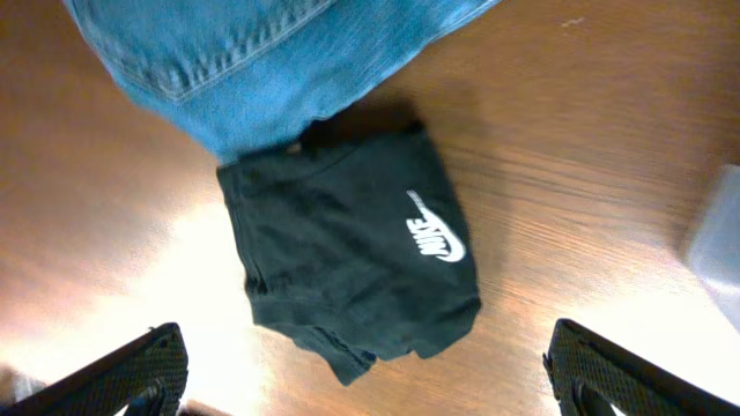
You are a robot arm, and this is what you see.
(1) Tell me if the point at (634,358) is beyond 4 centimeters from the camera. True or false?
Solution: true
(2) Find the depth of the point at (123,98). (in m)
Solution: Looks like 0.290 meters.
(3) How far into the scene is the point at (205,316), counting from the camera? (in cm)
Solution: That's 34.0 centimeters.
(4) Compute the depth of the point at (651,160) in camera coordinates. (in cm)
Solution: I'd say 21.1 centimeters.
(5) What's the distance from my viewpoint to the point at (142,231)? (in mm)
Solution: I'd estimate 328 millimeters.
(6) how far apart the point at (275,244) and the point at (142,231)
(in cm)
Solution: I get 17.0 centimeters.
